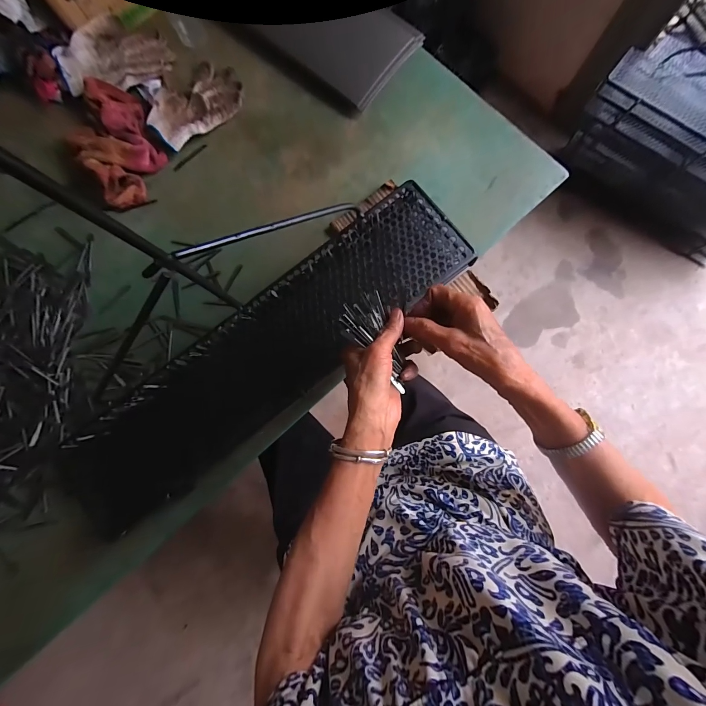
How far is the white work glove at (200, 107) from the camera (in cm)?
53.1
